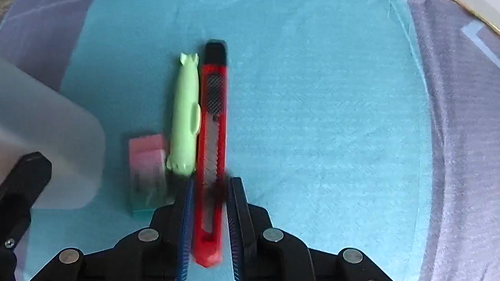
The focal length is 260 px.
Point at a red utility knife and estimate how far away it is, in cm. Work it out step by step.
Position in the image: (210, 175)
Edges: (198, 153), (225, 154)
Size in pixels = sqrt((225 - 198)^2 + (154 - 153)^2) = 27 px
True size: about 1.4 cm
Depth = focal length * true size / size in pixels = 260 * 1.4 / 27 = 13.5 cm
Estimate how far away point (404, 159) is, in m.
0.110
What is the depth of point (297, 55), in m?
0.140
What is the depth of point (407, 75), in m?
0.121
